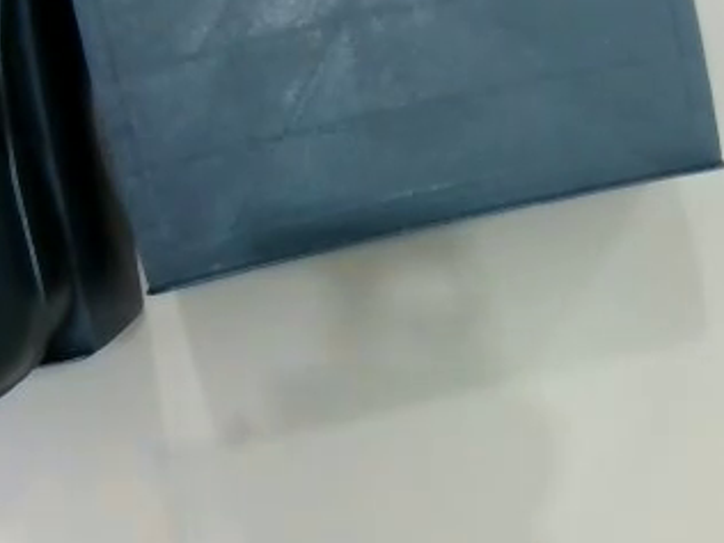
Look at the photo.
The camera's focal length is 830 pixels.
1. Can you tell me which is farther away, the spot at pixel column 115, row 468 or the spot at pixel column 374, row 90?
spot at pixel column 115, row 468
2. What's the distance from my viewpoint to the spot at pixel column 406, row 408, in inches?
13.5
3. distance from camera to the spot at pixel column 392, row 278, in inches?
13.6
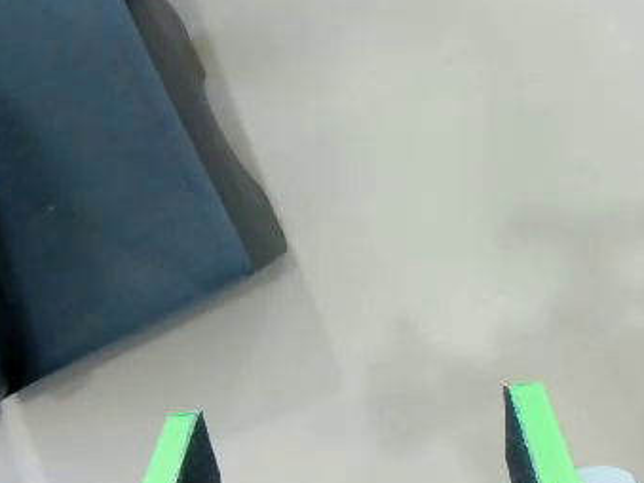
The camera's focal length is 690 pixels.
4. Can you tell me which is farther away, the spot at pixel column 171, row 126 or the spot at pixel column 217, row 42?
spot at pixel column 217, row 42
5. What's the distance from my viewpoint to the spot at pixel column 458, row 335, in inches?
13.7
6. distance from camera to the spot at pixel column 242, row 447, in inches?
14.9
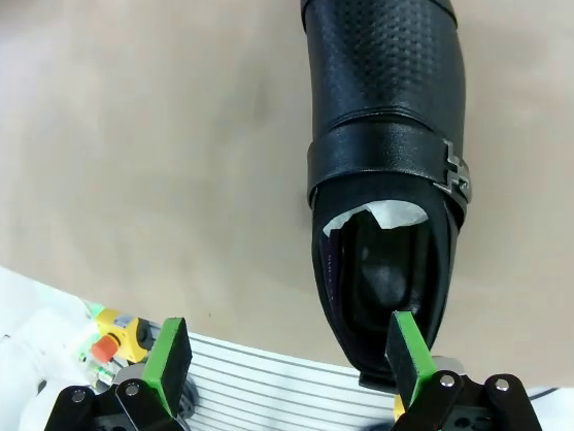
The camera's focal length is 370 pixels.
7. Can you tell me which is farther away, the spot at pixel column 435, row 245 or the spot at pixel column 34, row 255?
spot at pixel column 34, row 255
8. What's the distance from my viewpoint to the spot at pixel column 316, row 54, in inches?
7.0
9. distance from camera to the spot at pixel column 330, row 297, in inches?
7.1
